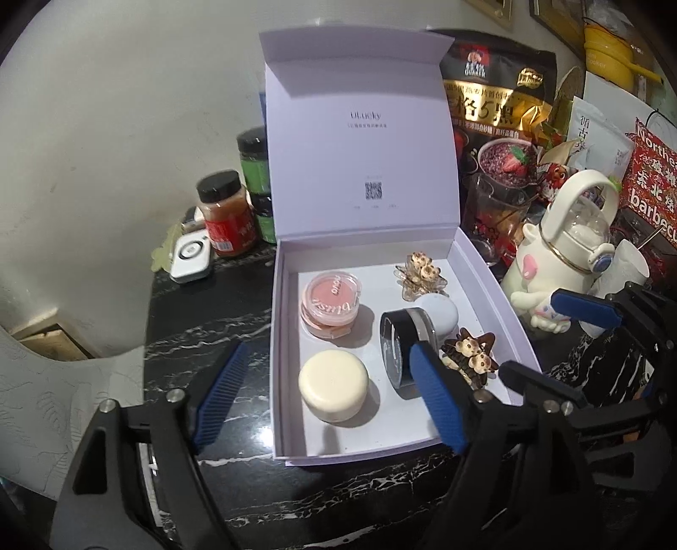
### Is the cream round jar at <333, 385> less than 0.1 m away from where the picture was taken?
No.

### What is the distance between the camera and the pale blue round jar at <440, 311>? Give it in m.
Estimated at 0.232 m.

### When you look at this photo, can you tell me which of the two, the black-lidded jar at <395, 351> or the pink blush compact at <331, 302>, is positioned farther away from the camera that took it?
The more distant is the pink blush compact.

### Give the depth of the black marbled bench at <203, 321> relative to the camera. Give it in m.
Estimated at 0.281 m.

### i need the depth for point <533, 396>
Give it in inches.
About 3.1 in from the camera.

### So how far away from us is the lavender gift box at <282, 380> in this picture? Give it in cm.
Its depth is about 20.2 cm.

